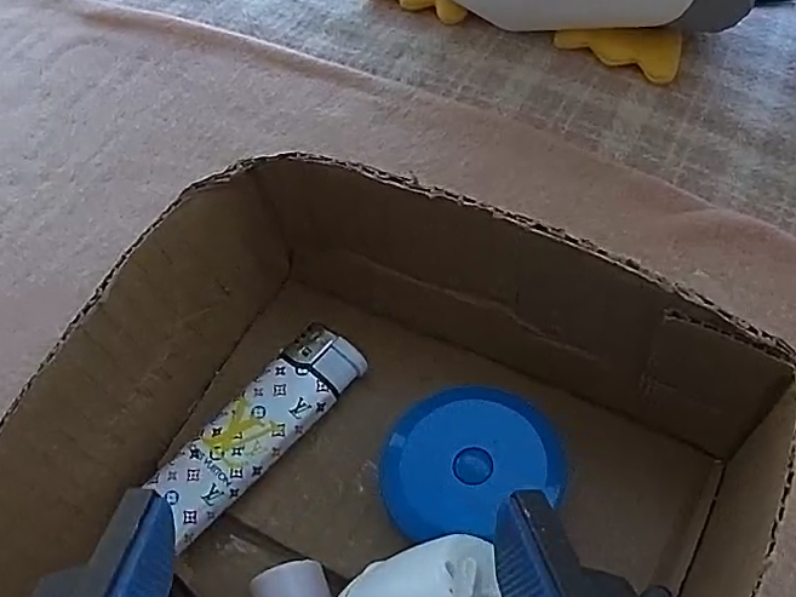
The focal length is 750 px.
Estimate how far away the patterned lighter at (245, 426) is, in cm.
21.7
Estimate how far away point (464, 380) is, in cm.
22.1
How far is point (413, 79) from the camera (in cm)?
30.4
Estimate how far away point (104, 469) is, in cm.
20.7
